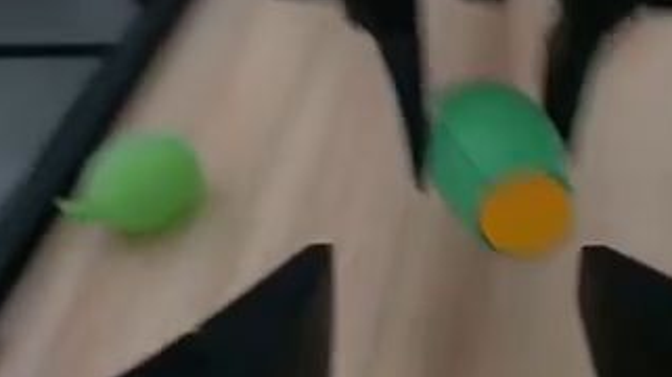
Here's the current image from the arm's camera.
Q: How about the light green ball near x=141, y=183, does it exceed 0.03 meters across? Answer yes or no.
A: Yes.
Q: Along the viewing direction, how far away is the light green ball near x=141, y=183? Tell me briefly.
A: Its depth is about 0.383 meters.
